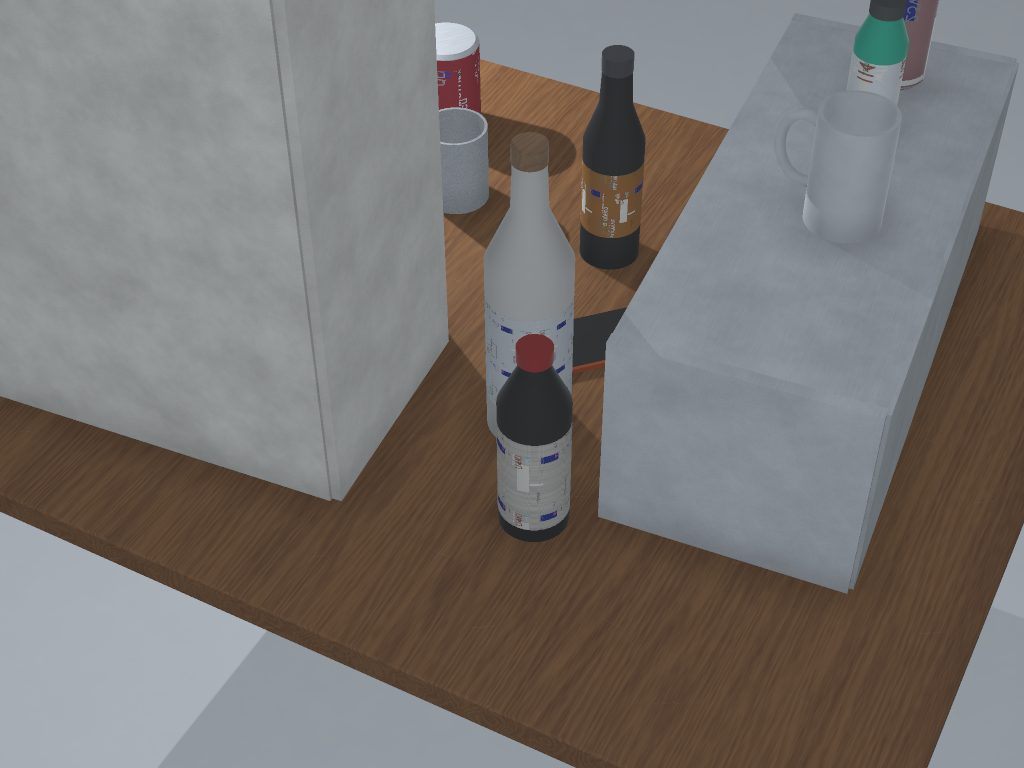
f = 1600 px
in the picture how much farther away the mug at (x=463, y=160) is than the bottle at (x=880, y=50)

Roughly 0.26 m farther from the camera.

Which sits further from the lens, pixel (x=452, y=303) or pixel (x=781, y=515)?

Pixel (x=452, y=303) is the farther one.

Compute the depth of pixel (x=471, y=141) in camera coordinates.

1.62 m or so.

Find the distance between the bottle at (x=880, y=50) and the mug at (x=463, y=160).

About 0.45 m, straight-line.

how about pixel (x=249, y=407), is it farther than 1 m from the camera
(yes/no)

yes

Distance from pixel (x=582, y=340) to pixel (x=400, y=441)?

Close to 0.21 m.

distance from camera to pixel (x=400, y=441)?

I'd estimate 1.43 m.

